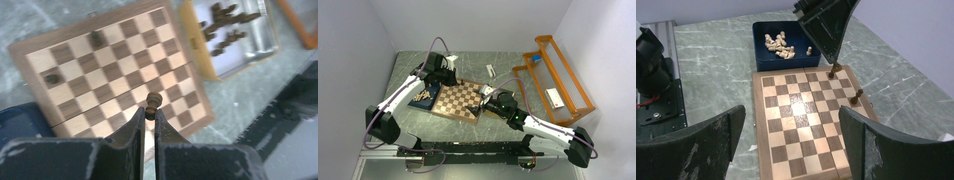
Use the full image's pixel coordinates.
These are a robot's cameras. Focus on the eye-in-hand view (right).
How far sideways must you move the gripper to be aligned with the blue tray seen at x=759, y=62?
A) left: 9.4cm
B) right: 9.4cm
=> A
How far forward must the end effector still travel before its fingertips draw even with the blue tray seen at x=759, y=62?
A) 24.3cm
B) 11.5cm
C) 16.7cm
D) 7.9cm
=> A
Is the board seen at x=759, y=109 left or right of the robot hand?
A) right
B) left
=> B
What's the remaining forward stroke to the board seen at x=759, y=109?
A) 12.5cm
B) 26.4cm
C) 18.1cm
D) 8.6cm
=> A
